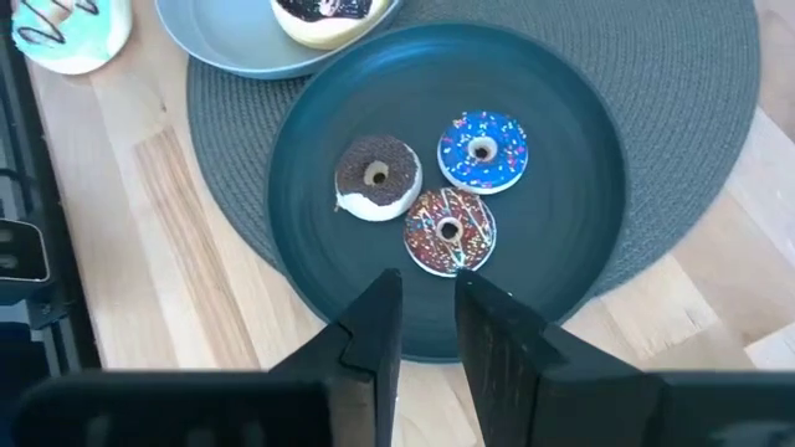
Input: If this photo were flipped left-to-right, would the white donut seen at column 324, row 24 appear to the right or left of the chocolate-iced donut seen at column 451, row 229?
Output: right
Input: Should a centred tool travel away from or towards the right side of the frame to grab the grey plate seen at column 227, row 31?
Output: away from
